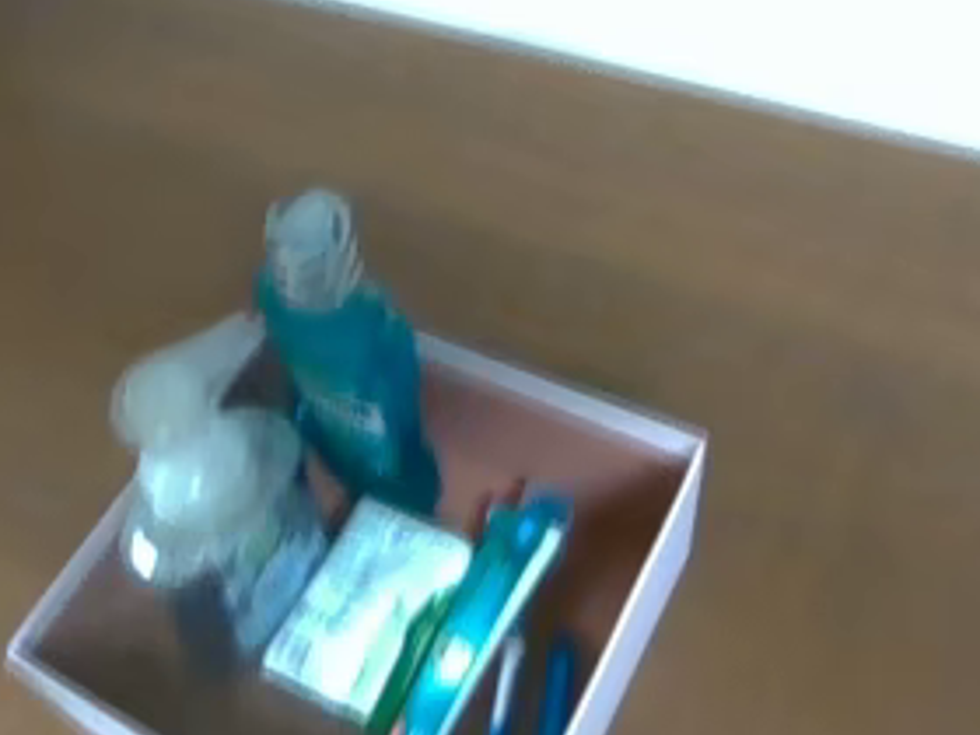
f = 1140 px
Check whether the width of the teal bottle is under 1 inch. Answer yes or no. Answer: No
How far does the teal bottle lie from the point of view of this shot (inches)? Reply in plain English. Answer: The teal bottle sits 16.8 inches from the camera.
